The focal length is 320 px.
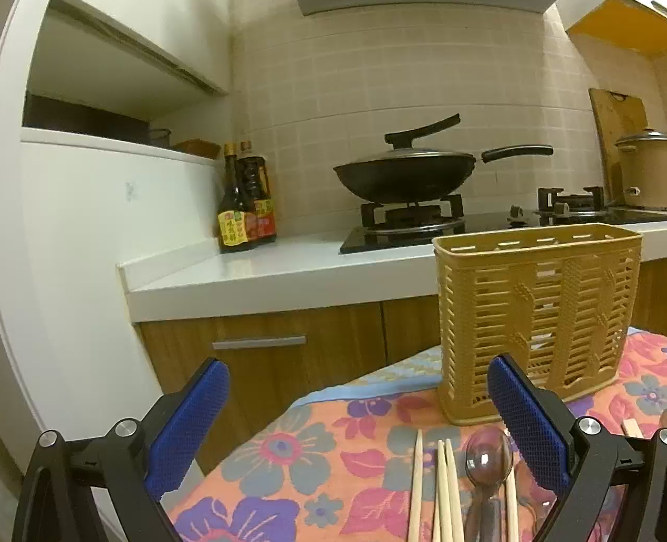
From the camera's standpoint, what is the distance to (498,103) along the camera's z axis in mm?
841

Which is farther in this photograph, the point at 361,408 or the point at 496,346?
the point at 361,408

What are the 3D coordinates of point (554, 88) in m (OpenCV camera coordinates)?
(0.753, -0.642, 0.793)

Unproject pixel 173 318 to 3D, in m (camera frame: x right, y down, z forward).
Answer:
(-0.244, 0.070, 0.444)

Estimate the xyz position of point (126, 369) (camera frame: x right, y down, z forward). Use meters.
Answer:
(-0.331, 0.155, 0.419)

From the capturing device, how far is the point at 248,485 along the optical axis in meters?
0.20

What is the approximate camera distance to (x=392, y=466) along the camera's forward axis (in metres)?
0.20

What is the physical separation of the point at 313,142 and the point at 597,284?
89.4 centimetres

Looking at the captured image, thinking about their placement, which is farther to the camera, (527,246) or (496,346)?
(527,246)

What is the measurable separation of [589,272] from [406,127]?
838 millimetres

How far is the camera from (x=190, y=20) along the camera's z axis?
0.61 m

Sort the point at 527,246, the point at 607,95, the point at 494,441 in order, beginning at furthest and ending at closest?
the point at 607,95 > the point at 527,246 > the point at 494,441

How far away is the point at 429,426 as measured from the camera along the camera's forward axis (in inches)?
9.42

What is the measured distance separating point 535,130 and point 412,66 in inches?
18.04

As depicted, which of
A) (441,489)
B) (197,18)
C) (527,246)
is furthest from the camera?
(197,18)

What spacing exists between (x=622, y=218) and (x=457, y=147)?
0.55m

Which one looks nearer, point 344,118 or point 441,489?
point 441,489

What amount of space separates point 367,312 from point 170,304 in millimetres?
289

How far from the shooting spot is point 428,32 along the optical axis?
0.81m

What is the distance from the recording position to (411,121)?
2.928 ft

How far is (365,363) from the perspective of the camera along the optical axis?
1.442ft

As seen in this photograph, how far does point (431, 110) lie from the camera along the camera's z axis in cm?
87.6

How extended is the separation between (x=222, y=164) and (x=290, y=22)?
1.835ft
